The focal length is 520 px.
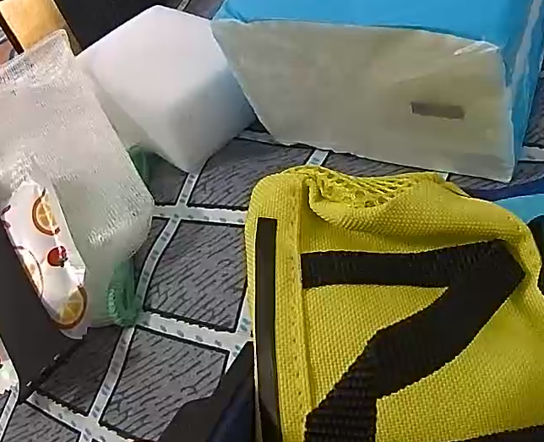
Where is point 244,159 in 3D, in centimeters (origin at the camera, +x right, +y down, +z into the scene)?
(-1.0, -2.2, 18.5)

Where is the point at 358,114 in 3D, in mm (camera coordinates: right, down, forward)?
(25, -32, 151)

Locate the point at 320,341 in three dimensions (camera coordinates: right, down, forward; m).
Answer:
(0.010, 0.025, 0.108)

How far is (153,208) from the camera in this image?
0.174 meters

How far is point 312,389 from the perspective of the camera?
0.102 metres

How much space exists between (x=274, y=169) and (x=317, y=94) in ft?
0.112

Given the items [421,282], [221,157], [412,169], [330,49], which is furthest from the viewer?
[221,157]

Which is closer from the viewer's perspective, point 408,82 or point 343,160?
point 408,82

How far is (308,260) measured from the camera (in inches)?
4.64

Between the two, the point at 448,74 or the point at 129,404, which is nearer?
the point at 448,74

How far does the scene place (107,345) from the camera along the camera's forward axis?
16.4 cm

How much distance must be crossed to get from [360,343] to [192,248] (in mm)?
78

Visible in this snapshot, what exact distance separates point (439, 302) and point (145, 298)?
0.101 meters

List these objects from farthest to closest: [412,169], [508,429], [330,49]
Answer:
1. [412,169]
2. [330,49]
3. [508,429]

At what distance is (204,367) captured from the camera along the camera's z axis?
14.5 centimetres

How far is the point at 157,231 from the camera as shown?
181mm

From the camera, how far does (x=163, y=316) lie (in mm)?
160

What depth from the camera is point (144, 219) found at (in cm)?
17.1

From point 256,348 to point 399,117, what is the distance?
7.7 cm

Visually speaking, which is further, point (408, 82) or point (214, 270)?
point (214, 270)

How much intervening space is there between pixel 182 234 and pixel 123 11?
16.7cm

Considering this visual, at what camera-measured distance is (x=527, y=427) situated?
0.087 metres

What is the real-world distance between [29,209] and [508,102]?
15.4cm
